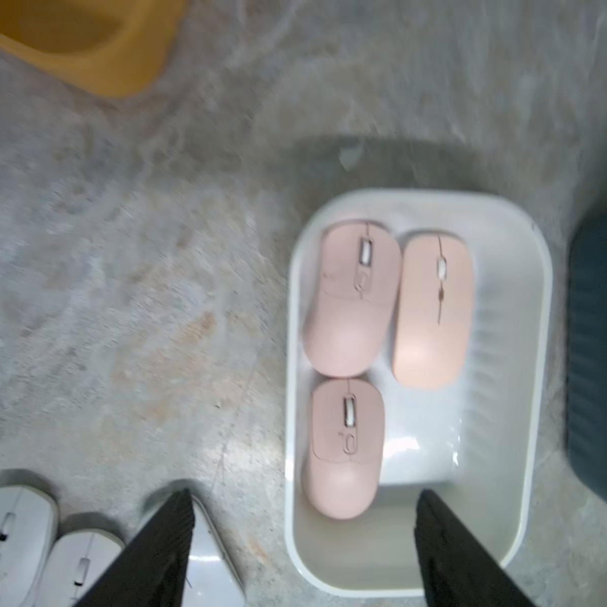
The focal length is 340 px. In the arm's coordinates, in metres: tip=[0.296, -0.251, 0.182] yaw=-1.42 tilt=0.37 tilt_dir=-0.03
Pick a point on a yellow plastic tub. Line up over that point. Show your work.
Yellow plastic tub: pixel (114, 57)
Going straight down, the gripper lands at: (286, 352)
Offset right in the picture ≈ -0.093 m
Offset up in the picture ≈ 0.171 m
Picture right, in the arm's axes = (cos(yaw), sin(yaw)) = (cos(-1.42), sin(-1.42)) = (0.150, -0.989)
Picture up, in the arm's axes = (-sin(yaw), cos(yaw)) = (0.989, 0.150)
Move = offset right · picture right + offset up · picture up = -0.093 · (0.150, -0.989) + 0.171 · (0.989, 0.150) = (0.155, 0.118) m
New position = tip + move = (0.296, -0.251) + (0.155, 0.118) = (0.451, -0.133) m
Distance to move = √(0.155² + 0.118²) = 0.195 m
Already lined up (within 0.02 m)? 0.195 ≥ 0.02, so no
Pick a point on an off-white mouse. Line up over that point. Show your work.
Off-white mouse: pixel (10, 529)
Going straight down, the gripper lands at: (286, 352)
Offset right in the picture ≈ -0.204 m
Offset up in the picture ≈ -0.113 m
Picture right, in the arm's axes = (cos(yaw), sin(yaw)) = (cos(-1.42), sin(-1.42)) = (0.150, -0.989)
Picture up, in the arm's axes = (-sin(yaw), cos(yaw)) = (0.989, 0.150)
Move = offset right · picture right + offset up · picture up = -0.204 · (0.150, -0.989) + (-0.113) · (0.989, 0.150) = (-0.142, 0.185) m
New position = tip + move = (0.296, -0.251) + (-0.142, 0.185) = (0.154, -0.066) m
Distance to move = √((-0.142)² + 0.185²) = 0.233 m
Already lined up (within 0.02 m)? 0.233 ≥ 0.02, so no
